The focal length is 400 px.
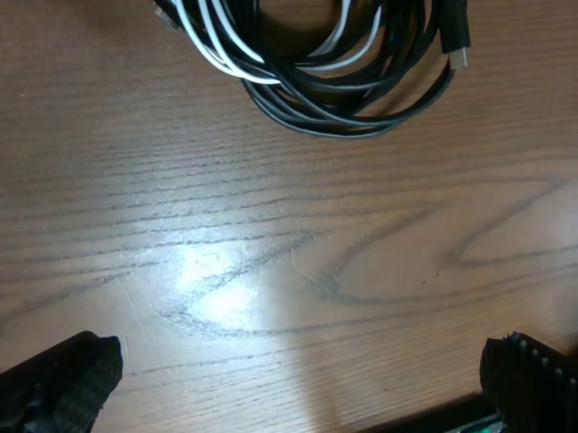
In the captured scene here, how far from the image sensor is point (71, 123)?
18.9 cm

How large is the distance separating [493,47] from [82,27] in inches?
8.59

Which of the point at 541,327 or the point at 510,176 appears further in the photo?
the point at 541,327

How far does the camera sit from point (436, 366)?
1.092ft

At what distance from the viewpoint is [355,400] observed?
1.053 feet

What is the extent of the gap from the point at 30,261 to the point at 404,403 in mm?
300

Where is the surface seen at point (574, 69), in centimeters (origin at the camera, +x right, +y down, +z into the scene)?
(18.7, -9.6, 25.3)

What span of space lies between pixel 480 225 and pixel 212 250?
189mm

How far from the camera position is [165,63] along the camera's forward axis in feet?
0.62

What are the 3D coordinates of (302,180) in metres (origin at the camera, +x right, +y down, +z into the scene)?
(0.008, -0.021, 0.232)

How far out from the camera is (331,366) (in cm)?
29.8

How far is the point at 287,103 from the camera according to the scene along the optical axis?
0.20 metres

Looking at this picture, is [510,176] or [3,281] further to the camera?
[510,176]

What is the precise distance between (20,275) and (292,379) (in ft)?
0.61

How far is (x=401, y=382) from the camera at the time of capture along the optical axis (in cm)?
32.8

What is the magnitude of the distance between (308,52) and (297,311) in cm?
16.1

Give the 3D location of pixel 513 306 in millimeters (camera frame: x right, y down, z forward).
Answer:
(189, 76, 330)

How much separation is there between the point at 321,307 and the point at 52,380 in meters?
0.21

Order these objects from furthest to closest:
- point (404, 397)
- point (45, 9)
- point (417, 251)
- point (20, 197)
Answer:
point (404, 397) > point (417, 251) > point (20, 197) > point (45, 9)

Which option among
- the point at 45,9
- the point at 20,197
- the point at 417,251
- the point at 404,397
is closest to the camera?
the point at 45,9

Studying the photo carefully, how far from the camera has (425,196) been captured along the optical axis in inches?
10.25

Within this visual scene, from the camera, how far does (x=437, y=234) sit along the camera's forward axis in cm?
27.6

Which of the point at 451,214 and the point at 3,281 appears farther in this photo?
the point at 451,214
